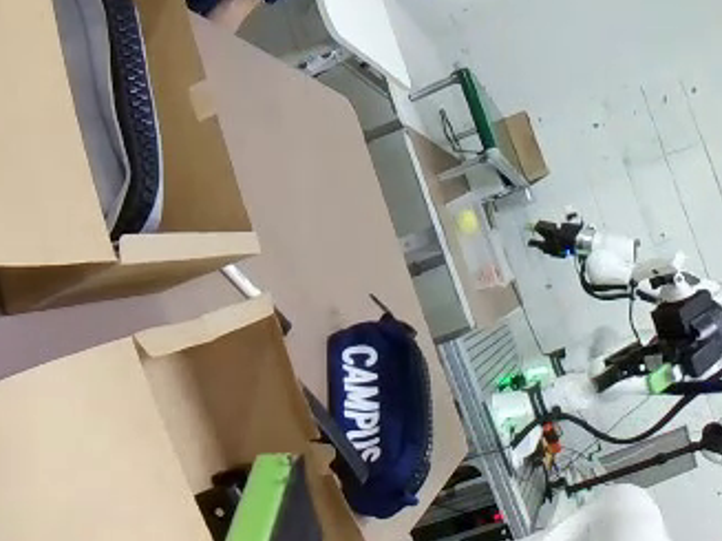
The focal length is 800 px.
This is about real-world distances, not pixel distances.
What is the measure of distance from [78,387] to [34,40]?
0.569ft

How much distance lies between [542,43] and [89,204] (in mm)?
3212

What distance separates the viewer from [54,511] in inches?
11.92

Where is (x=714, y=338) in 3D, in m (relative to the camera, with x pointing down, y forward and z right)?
(0.083, 0.876, 0.412)

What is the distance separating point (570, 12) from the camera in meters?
3.28

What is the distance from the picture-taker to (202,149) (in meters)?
0.57

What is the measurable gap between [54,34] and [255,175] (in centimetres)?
43.2

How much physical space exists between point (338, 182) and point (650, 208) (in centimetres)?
241.9

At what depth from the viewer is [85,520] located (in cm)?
31.5

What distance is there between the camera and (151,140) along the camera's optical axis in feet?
1.49

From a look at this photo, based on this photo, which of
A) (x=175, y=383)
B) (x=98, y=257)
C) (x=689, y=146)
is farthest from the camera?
(x=689, y=146)

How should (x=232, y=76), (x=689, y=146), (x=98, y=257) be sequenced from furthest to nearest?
(x=689, y=146) → (x=232, y=76) → (x=98, y=257)

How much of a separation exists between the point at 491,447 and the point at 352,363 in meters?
1.32

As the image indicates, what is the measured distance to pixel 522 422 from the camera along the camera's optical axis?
2.34m

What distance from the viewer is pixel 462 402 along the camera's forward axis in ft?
6.77

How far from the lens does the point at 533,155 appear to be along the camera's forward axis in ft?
8.96

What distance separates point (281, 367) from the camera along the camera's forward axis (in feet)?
1.83

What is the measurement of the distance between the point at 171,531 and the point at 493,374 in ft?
6.89

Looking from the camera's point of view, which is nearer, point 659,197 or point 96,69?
point 96,69

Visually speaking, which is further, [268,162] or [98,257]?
[268,162]

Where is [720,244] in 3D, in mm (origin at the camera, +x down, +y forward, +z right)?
(-106, 3050, 1467)

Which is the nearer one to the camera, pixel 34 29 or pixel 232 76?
pixel 34 29

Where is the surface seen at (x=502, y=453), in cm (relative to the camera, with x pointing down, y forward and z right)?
(48.6, 205.7, 36.4)
